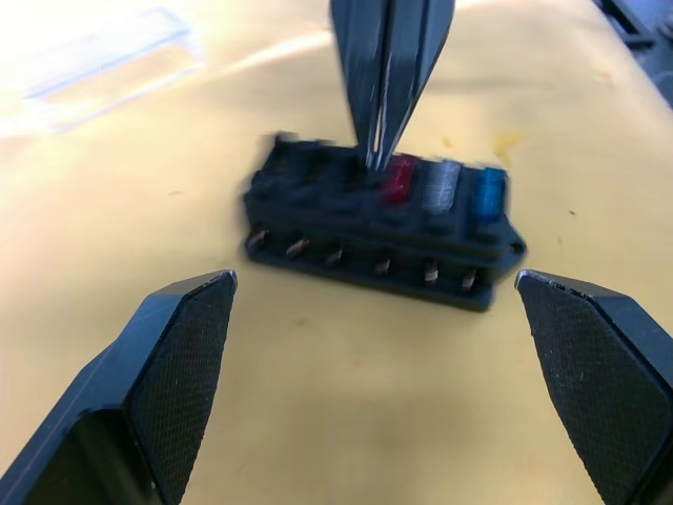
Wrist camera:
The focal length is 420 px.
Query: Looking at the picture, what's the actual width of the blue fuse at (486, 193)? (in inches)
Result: 0.4 in
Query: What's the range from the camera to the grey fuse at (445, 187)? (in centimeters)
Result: 14.7 cm
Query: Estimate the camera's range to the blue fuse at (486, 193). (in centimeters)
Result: 14.3 cm
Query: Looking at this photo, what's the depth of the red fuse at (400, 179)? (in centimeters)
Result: 14.9 cm
